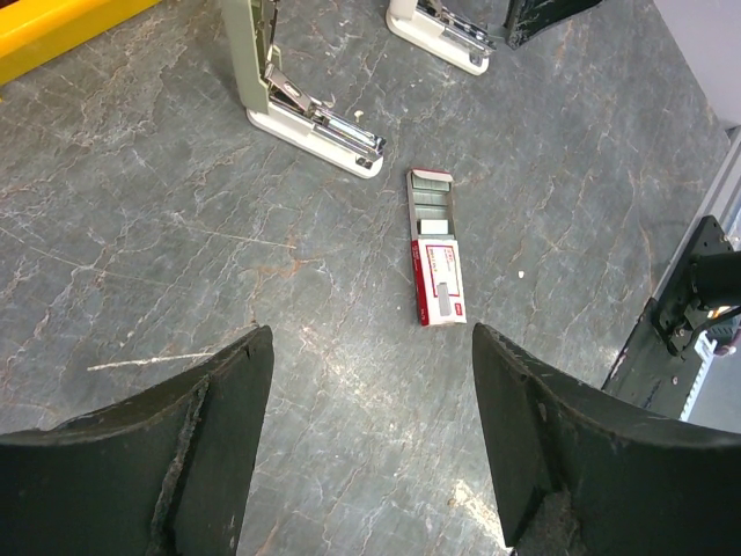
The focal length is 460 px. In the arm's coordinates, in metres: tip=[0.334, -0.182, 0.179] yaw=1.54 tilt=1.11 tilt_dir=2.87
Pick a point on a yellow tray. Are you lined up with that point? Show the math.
Yellow tray: at (39, 29)
Spot straight below the gripper: (260, 350)
Error right in the picture ≈ -0.126 m
Error up in the picture ≈ 0.149 m
Picture right, in the arm's axes = (cos(yaw), sin(yaw)) = (cos(1.54), sin(1.54)) = (0.031, 1.000)
Picture up, in the arm's axes = (-sin(yaw), cos(yaw)) = (-1.000, 0.031)
Move = error right × picture right + error up × picture up = -0.126 × (0.031, 1.000) + 0.149 × (-1.000, 0.031) = (-0.153, -0.121) m
Goal = tip + move = (0.334, -0.182) + (-0.153, -0.121) = (0.181, -0.303) m
Distance to move = √((-0.153)² + (-0.121)²) = 0.195 m
Lined up (within 0.02 m)? 0.195 ≥ 0.02, so no
